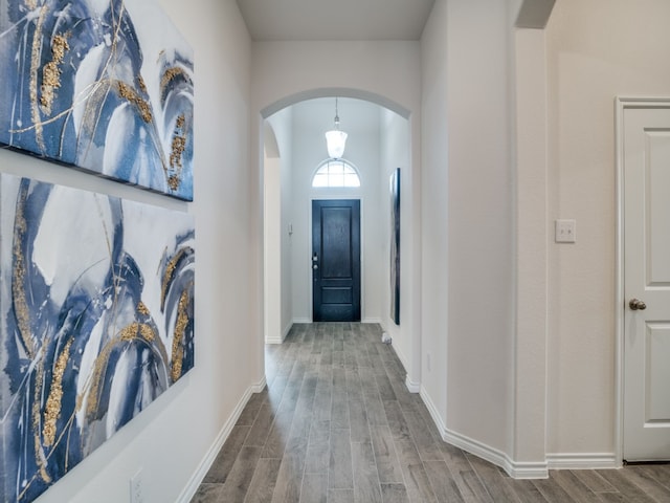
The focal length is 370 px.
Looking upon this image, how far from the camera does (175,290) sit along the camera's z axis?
160 centimetres

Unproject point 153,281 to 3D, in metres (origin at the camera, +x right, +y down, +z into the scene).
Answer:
(-0.69, 0.11, 1.42)

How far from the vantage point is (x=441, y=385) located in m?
2.54

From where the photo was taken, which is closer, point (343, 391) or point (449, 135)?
point (449, 135)

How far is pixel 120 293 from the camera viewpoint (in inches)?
47.6

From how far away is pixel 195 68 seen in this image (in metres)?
1.91

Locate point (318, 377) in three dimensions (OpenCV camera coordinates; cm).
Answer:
(-15, 120, 357)

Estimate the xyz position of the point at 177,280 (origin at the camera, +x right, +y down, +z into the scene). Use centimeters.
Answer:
(-68, 12, 162)

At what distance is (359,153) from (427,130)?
324cm

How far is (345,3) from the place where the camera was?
106 inches

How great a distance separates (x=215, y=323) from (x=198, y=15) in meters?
1.66

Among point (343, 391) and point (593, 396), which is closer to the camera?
point (593, 396)

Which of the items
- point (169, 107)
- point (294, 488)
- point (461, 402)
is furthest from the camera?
point (461, 402)

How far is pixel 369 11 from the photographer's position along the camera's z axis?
9.13 ft

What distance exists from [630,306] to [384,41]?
264 centimetres

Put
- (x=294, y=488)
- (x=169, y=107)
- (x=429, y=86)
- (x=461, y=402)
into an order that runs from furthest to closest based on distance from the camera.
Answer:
(x=429, y=86) > (x=461, y=402) > (x=294, y=488) > (x=169, y=107)

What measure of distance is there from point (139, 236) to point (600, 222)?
2.31 metres

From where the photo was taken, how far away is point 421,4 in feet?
8.87

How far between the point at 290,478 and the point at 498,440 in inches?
47.0

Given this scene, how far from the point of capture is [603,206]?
210 cm

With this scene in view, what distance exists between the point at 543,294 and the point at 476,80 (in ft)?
4.30

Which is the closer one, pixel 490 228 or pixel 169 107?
pixel 169 107

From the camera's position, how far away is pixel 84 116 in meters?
1.03
